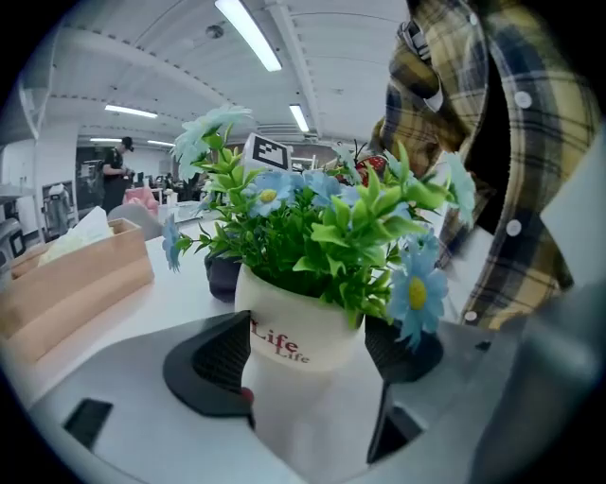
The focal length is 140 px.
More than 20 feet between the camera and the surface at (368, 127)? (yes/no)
No.
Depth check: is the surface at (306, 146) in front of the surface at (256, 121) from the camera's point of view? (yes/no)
No.
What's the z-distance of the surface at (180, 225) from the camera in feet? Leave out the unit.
8.3
